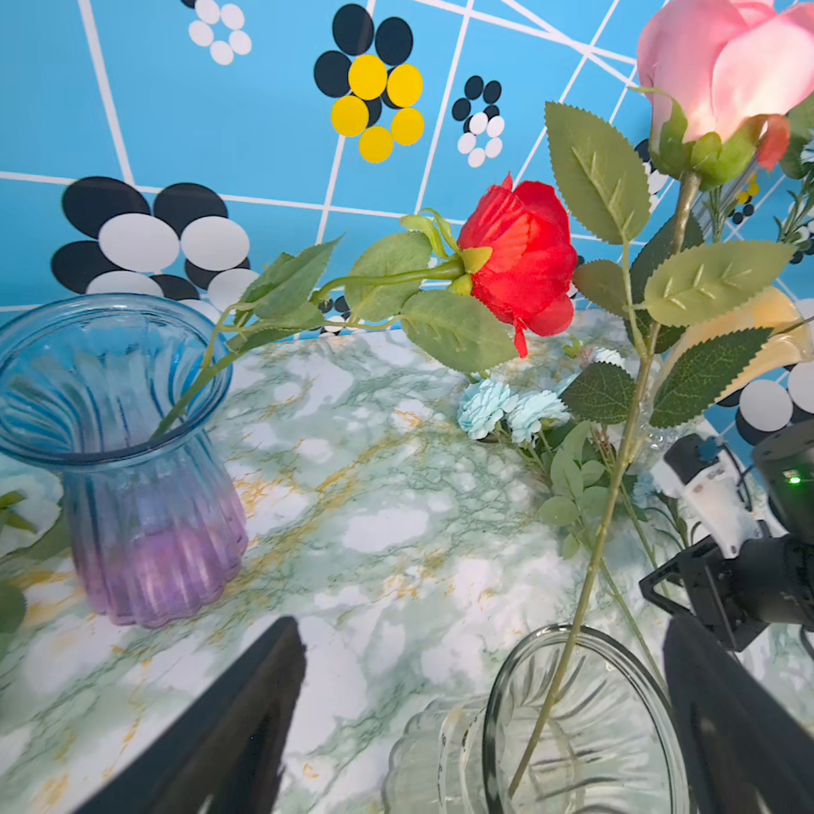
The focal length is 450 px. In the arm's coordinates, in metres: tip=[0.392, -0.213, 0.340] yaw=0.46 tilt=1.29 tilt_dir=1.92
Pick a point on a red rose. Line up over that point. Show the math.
Red rose: pixel (521, 268)
Spot straight below the gripper: (310, 807)
Offset right in the image ≈ 0.026 m
Offset up in the image ≈ 0.159 m
Image right, in the arm's axes = (cos(yaw), sin(yaw)) = (cos(0.46), sin(0.46)) = (0.896, 0.444)
Image up, in the arm's axes = (-sin(yaw), cos(yaw)) = (-0.444, 0.896)
Move = offset right × image right + offset up × image up = 0.026 × (0.896, 0.444) + 0.159 × (-0.444, 0.896) = (-0.047, 0.154) m
Target = tip + move = (0.392, -0.213) + (-0.047, 0.154) = (0.345, -0.059) m
Length of the move = √((-0.047)² + 0.154²) = 0.161 m
Lined up before the move (within 0.02 m)? 0.161 ≥ 0.02, so no
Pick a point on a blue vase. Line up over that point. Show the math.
Blue vase: pixel (119, 457)
Spot straight below the gripper: (310, 807)
Offset right in the image ≈ -0.126 m
Offset up in the image ≈ 0.089 m
Image right, in the arm's axes = (cos(yaw), sin(yaw)) = (cos(0.46), sin(0.46)) = (0.896, 0.444)
Image up, in the arm's axes = (-sin(yaw), cos(yaw)) = (-0.444, 0.896)
Move = offset right × image right + offset up × image up = -0.126 × (0.896, 0.444) + 0.089 × (-0.444, 0.896) = (-0.152, 0.024) m
Target = tip + move = (0.392, -0.213) + (-0.152, 0.024) = (0.240, -0.189) m
Length of the move = √((-0.152)² + 0.024²) = 0.154 m
Lined up before the move (within 0.02 m)? 0.154 ≥ 0.02, so no
